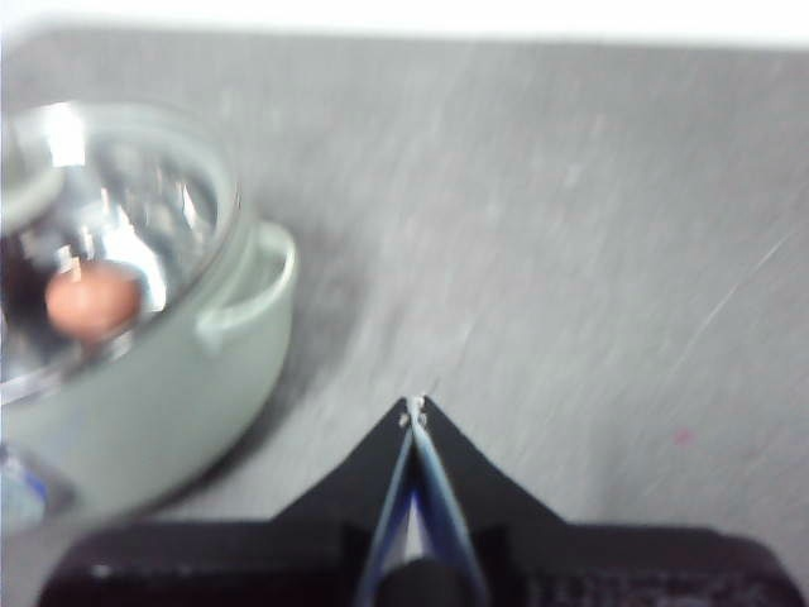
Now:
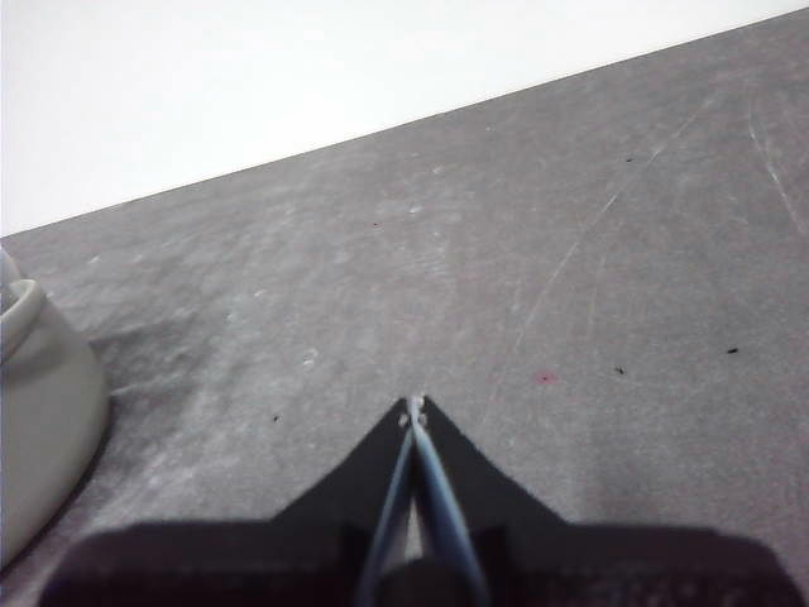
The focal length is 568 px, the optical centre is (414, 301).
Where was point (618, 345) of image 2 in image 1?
[755, 423]
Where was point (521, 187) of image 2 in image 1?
[686, 191]
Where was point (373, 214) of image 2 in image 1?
[527, 162]
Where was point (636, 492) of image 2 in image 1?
hidden
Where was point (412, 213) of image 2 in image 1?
[569, 177]
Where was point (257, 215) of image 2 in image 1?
[400, 111]
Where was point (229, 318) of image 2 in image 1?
[383, 244]
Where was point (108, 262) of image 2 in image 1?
[242, 113]
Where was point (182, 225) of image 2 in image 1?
[318, 91]
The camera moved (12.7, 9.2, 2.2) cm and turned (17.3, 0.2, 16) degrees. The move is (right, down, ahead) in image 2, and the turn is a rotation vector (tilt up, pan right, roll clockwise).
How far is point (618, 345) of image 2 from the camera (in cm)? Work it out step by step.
In image 1: (755, 423)
Lens distortion: small
With the camera's turn undone = (755, 423) rotated by (-17.3, -0.2, -16) degrees = (830, 504)
Disparity in x = 830 - 618 = 212 px
Pixels from centre = 830 - 414 = 416 px
Depth = (focal length * move right - pixels from centre * move ahead) / disparity = (568 * 12.7 - 416 * 2.2) / 212 = (7213.6 - 915.2) / 212 = 6298.4 / 212 = 29.7 cm
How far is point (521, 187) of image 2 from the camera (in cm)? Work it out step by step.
In image 1: (686, 191)
Lens distortion: small
With the camera's turn undone = (686, 191) rotated by (-17.3, -0.2, -16) degrees = (659, 294)
Disparity in x = 659 - 521 = 138 px
Pixels from centre = 659 - 414 = 245 px
Depth = (focal length * move right - pixels from centre * move ahead) / disparity = (568 * 12.7 - 245 * 2.2) / 138 = (7213.6 - 539) / 138 = 6674.6 / 138 = 48.4 cm
